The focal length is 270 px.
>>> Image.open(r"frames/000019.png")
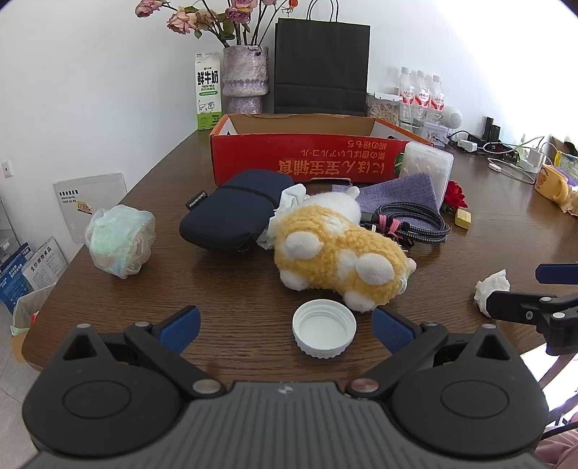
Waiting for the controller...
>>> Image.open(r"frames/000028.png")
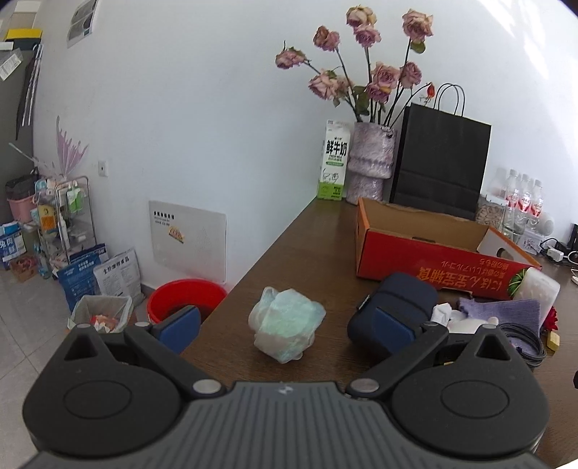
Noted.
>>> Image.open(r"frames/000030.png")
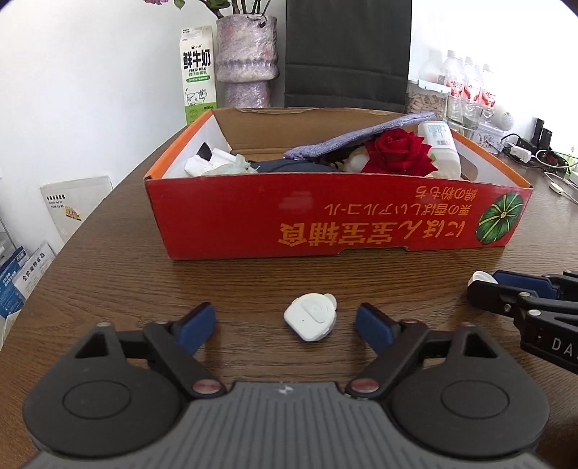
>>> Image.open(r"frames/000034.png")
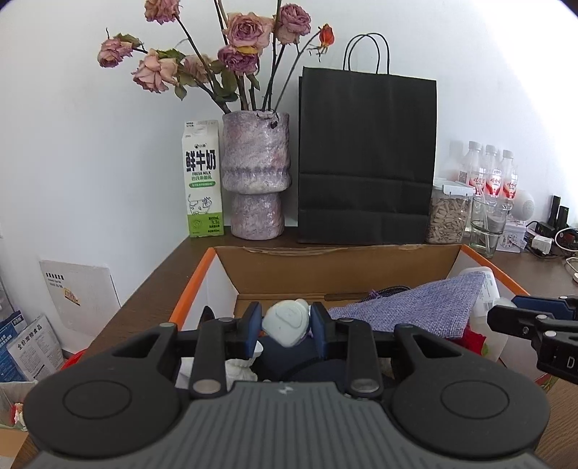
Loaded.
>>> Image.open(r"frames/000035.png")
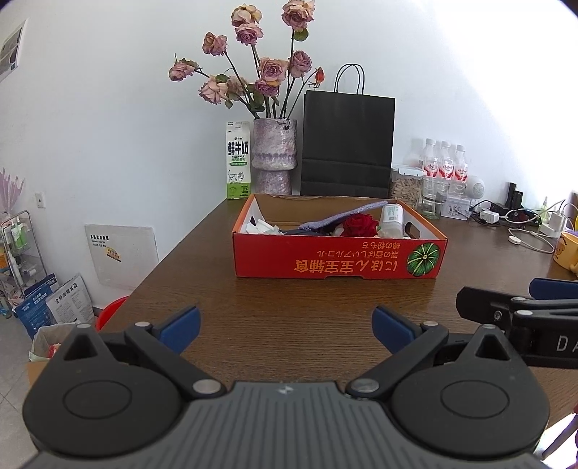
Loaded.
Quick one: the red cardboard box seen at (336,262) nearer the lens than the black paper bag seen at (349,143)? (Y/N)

Y

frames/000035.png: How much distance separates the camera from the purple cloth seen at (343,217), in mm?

About 418 mm

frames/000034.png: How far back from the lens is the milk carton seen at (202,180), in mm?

About 499 mm

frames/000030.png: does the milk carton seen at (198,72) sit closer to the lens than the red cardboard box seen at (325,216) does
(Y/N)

N

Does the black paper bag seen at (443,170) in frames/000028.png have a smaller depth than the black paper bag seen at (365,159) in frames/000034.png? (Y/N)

N

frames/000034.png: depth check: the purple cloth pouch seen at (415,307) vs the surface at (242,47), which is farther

The surface at (242,47)

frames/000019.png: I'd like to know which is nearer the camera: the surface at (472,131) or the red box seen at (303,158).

The red box seen at (303,158)

